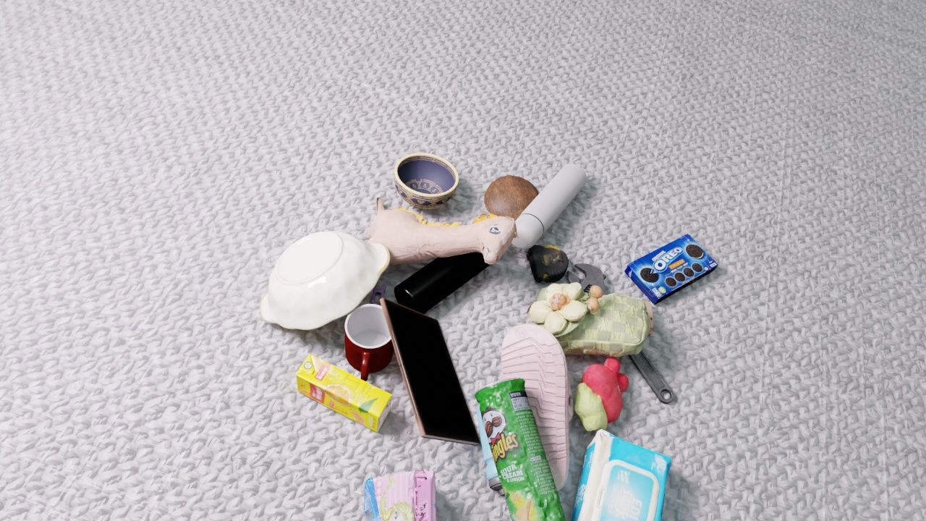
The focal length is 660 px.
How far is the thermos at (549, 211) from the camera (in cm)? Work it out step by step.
Edges: (580, 167), (513, 246)
Physical size parallel to the image plane ≈ 18.4 cm
Apparent size = √((580 − 513)² + (246 − 167)²) = 104 px
Distance = focal length × physical size / apparent size = 660 × 18.4 / 104 = 116.8 cm
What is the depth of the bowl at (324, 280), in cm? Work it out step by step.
Edges: (262, 318), (387, 249)
Physical size parallel to the image plane ≈ 21.7 cm
Apparent size = √((387 − 262)² + (318 − 249)²) = 143 px
Distance = focal length × physical size / apparent size = 660 × 21.7 / 143 = 100.2 cm
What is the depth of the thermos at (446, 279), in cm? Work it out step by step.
Edges: (403, 306), (478, 252)
Physical size parallel to the image plane ≈ 15.1 cm
Apparent size = √((478 − 403)² + (306 − 252)²) = 92 px
Distance = focal length × physical size / apparent size = 660 × 15.1 / 92 = 108.3 cm
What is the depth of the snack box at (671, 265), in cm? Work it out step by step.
Edges: (637, 287), (703, 248)
Physical size parallel to the image plane ≈ 13.5 cm
Apparent size = √((703 − 637)² + (287 − 248)²) = 77 px
Distance = focal length × physical size / apparent size = 660 × 13.5 / 77 = 115.7 cm
